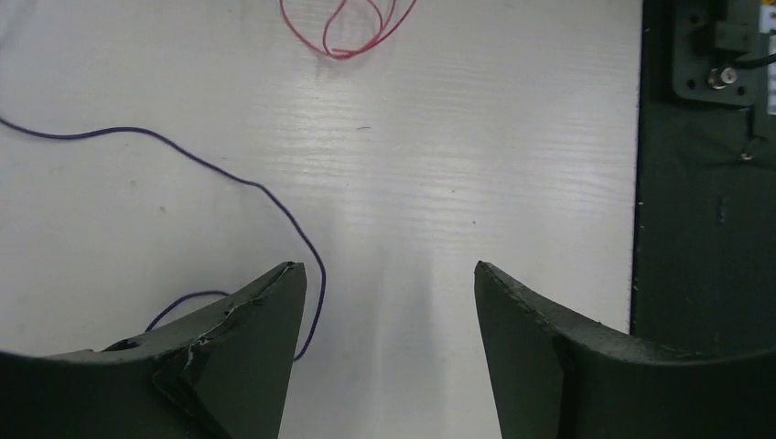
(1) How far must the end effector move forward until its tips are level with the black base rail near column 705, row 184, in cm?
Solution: 10.1
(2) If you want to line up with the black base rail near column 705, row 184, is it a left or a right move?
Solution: right
